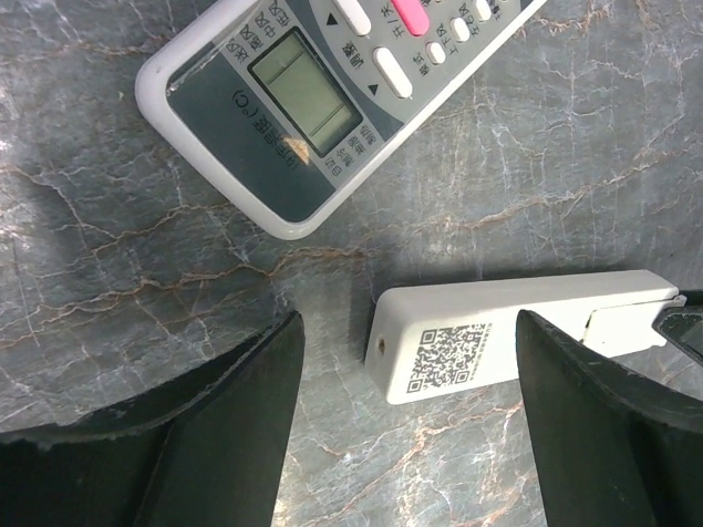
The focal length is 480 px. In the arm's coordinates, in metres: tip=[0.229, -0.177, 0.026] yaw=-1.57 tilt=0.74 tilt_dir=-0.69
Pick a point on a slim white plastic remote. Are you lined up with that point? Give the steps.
Slim white plastic remote: pixel (440, 344)
Spot straight below the gripper: (407, 322)
Error right in the image: about 0.012 m
Error up in the image: about -0.010 m
Image right, in the arm's axes = (cos(yaw), sin(yaw)) = (cos(-1.57), sin(-1.57)) = (0.001, -1.000)
Image up, in the arm's axes = (-sin(yaw), cos(yaw)) = (1.000, 0.001)
Move = error right * image right + error up * image up = 0.012 * (0.001, -1.000) + (-0.010) * (1.000, 0.001) = (-0.010, -0.012) m
New position = tip + move = (0.229, -0.177) + (-0.010, -0.012) = (0.219, -0.189) m
Length of the move = sqrt((-0.010)^2 + (-0.012)^2) = 0.016 m
Lined up (within 0.02 m)? 0.016 < 0.02, so yes
